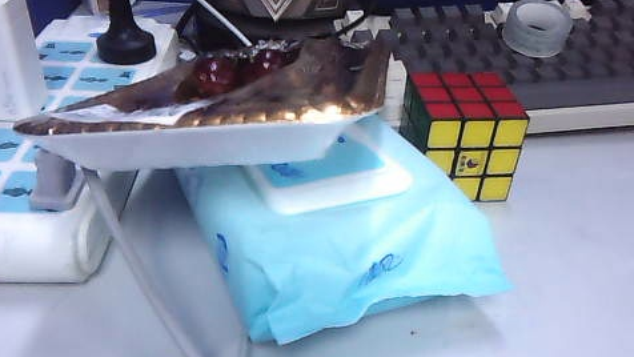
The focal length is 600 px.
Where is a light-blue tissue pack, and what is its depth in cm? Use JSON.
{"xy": [304, 273], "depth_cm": 24.5}
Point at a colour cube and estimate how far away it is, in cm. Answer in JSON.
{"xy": [464, 119], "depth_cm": 31.7}
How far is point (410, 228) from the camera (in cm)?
26.7
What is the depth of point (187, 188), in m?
0.306
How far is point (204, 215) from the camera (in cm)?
27.9
